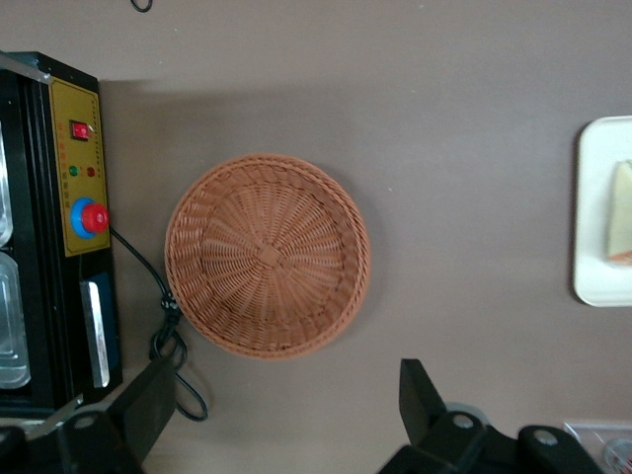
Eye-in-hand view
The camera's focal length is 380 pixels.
the basket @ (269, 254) lateral displacement relative to the gripper (centimeters; positive means left): +5.9
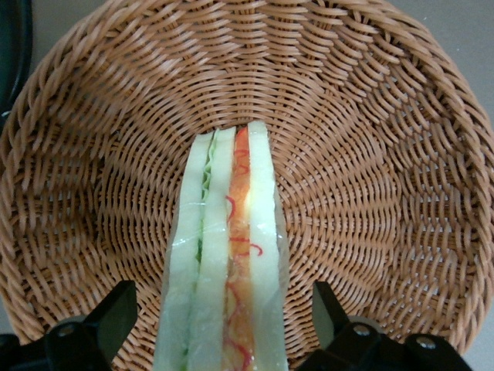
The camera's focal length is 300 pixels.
the basket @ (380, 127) lateral displacement relative to the gripper (centimeters; count left as positive): -10.2
